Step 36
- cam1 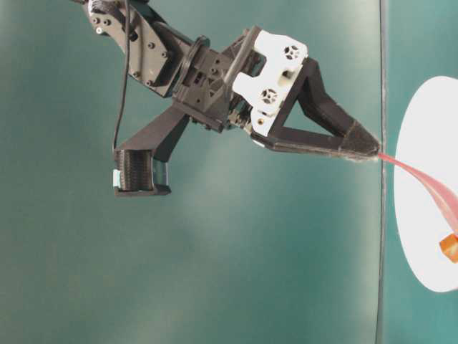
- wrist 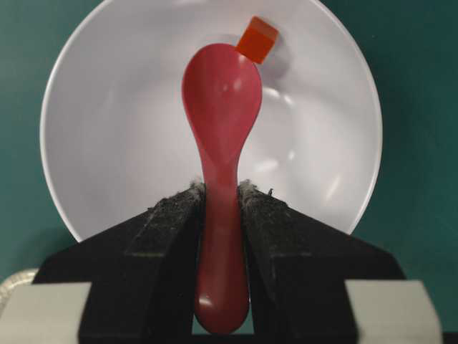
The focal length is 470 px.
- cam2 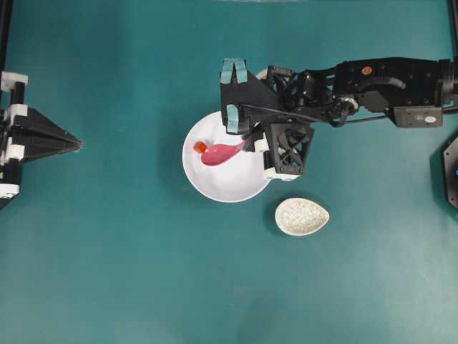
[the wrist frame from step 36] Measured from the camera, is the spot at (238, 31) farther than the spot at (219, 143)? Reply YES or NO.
YES.
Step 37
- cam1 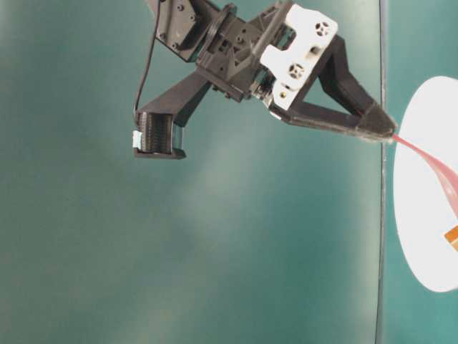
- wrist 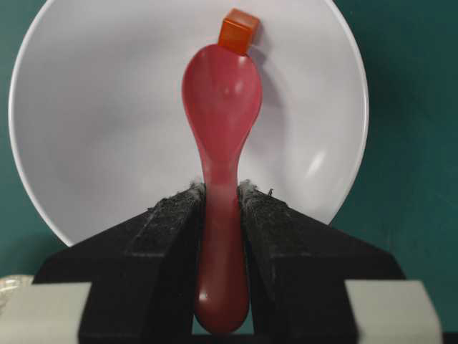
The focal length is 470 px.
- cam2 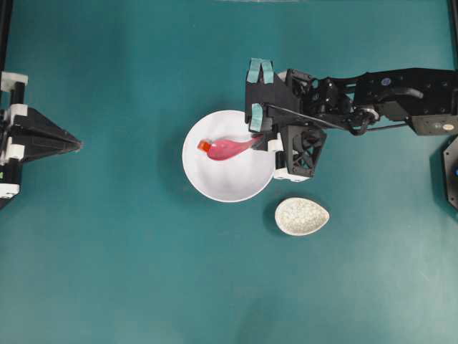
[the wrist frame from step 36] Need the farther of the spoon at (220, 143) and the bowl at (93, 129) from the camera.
The bowl.
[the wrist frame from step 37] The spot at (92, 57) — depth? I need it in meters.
Approx. 0.23 meters.
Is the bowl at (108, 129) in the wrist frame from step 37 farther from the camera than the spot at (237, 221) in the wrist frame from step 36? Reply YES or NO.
YES.
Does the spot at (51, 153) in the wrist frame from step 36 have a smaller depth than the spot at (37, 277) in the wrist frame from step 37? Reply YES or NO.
NO.
